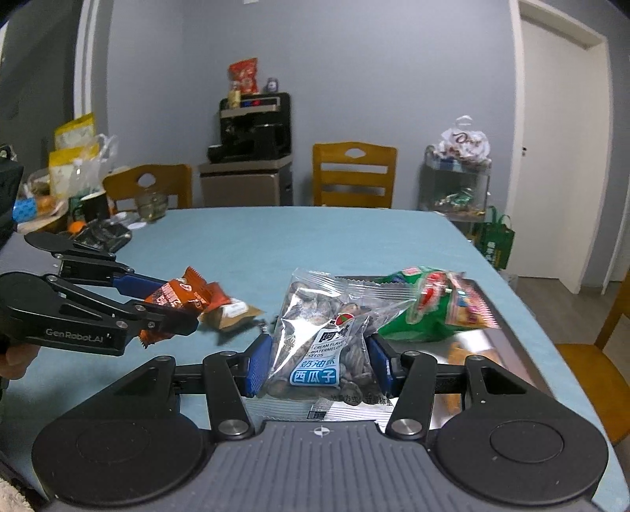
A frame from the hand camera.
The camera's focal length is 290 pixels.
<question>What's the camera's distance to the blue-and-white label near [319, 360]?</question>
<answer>Around 12.6 cm</answer>
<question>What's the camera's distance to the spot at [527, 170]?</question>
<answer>Around 146.8 cm</answer>
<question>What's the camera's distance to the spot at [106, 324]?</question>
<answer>Around 12.4 cm</answer>
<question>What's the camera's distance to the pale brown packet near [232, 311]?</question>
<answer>Around 31.8 cm</answer>
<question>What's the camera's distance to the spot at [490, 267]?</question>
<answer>Around 46.7 cm</answer>
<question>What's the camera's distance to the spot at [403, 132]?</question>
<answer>Around 141.9 cm</answer>
